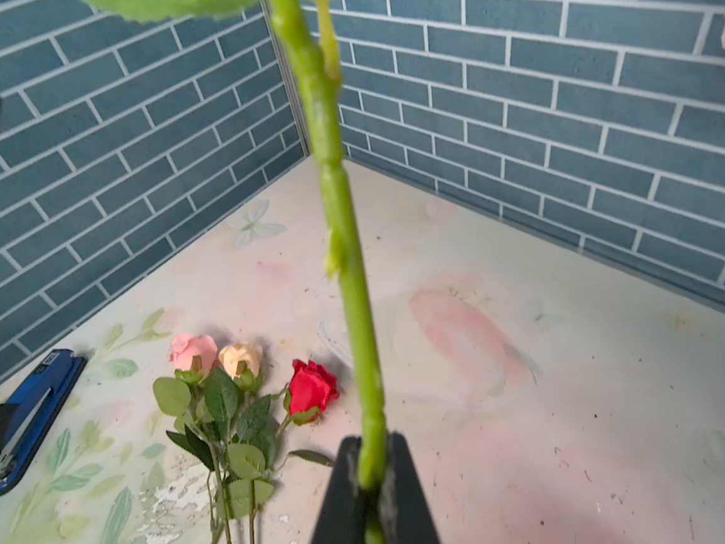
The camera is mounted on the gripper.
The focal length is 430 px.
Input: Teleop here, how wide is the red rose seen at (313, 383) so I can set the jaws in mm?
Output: Approximately 51 mm.
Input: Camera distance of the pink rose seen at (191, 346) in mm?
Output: Approximately 514 mm.
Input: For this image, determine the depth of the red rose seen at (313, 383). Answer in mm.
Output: Approximately 460 mm.
